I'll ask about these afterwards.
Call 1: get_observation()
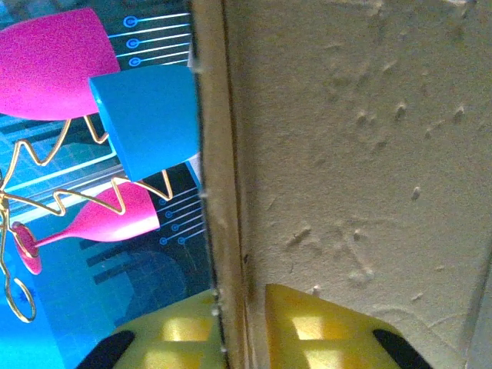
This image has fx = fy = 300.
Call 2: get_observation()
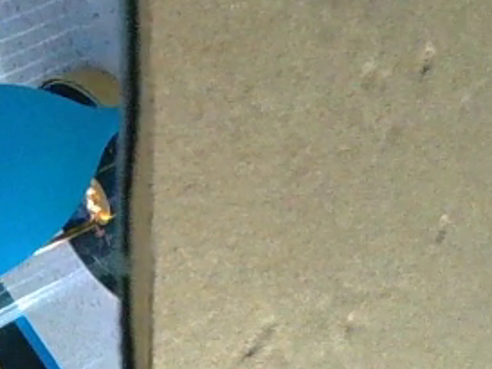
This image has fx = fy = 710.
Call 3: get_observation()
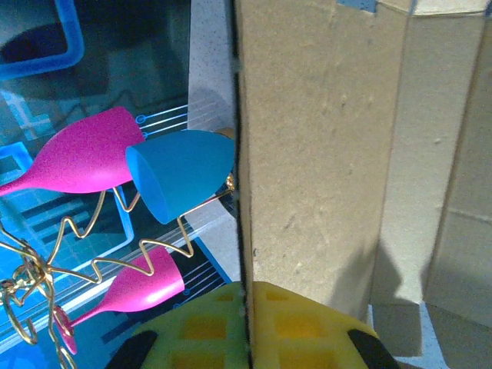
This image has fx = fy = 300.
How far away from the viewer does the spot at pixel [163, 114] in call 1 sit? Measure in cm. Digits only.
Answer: 21.0
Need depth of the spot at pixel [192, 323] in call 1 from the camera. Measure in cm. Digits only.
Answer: 7.3
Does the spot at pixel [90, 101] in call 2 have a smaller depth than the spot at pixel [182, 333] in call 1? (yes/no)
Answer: No.
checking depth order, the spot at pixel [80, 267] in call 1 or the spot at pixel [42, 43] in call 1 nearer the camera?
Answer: spot at pixel [42, 43] in call 1
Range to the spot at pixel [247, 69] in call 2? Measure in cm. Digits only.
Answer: 8.9
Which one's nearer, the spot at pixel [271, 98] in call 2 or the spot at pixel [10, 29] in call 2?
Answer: spot at pixel [271, 98] in call 2
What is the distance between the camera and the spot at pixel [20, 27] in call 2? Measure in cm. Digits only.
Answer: 46.4
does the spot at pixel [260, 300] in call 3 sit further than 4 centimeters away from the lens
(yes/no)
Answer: Yes.
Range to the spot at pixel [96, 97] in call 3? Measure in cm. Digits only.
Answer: 40.3
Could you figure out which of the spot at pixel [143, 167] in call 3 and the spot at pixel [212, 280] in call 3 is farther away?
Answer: spot at pixel [212, 280] in call 3
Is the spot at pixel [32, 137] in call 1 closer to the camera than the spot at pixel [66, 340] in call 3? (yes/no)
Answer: No.
